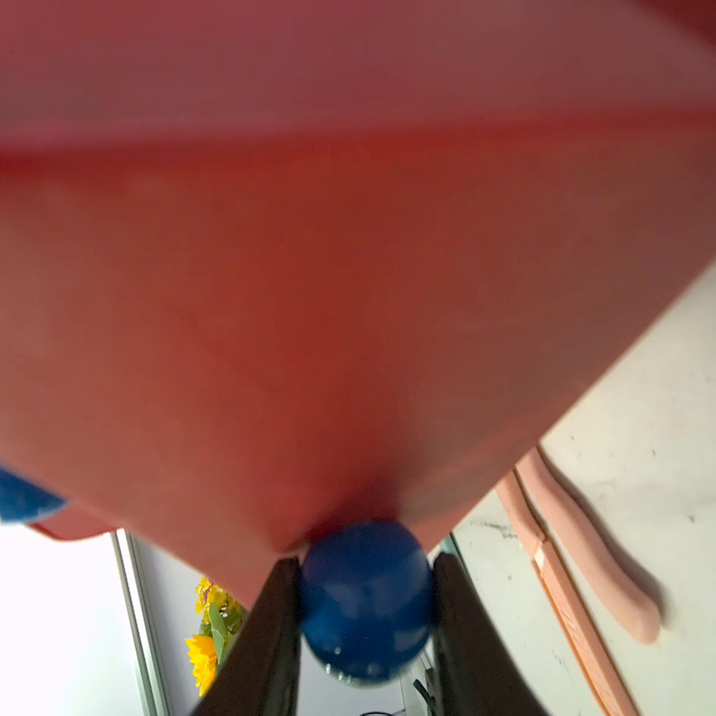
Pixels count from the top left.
The top round blue knob at (367, 575) less wide than 6 centimeters? Answer: yes
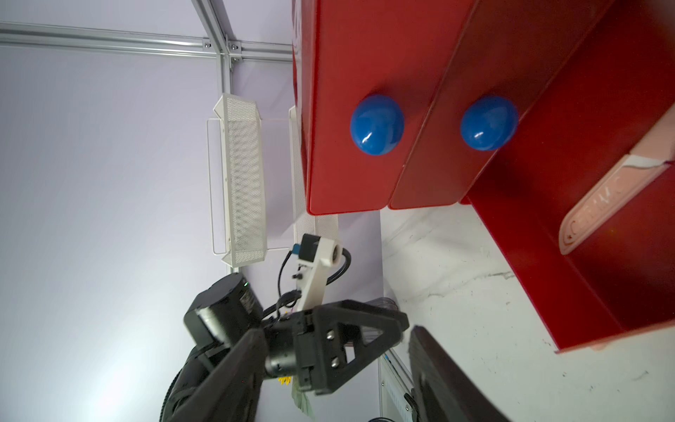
The blue knob at (378, 122) less wide than 1 centimeter? Answer: no
